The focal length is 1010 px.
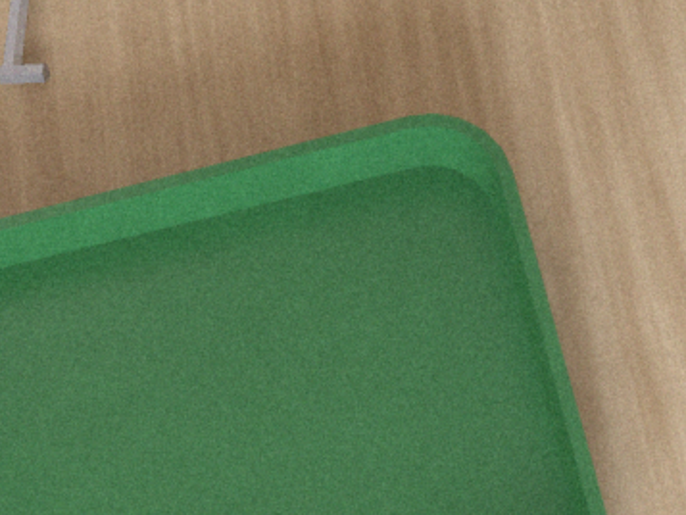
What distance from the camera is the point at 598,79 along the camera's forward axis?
0.262m

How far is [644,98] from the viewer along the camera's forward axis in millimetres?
259

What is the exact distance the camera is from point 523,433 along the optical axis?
0.235 meters

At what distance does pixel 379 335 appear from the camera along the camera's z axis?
0.245 meters

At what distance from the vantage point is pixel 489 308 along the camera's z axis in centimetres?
24.5

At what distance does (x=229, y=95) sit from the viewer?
0.893 feet

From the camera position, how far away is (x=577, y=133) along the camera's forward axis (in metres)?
0.259

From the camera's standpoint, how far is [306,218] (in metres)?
0.256

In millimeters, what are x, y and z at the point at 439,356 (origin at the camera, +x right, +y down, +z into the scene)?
(23, 24, 242)
